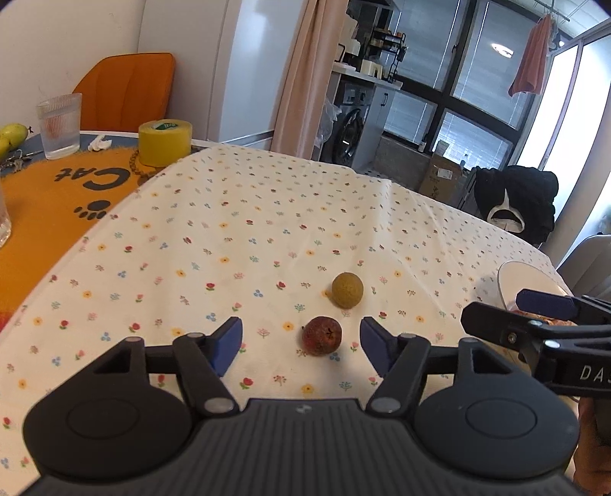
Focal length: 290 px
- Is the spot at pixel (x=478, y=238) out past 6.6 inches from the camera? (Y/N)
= Y
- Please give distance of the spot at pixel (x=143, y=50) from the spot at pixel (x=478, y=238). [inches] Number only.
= 48.5
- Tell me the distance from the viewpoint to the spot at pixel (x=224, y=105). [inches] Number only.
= 30.1
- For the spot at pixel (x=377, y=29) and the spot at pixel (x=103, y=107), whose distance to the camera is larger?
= spot at pixel (x=377, y=29)
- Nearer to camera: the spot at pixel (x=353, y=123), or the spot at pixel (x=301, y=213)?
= spot at pixel (x=301, y=213)
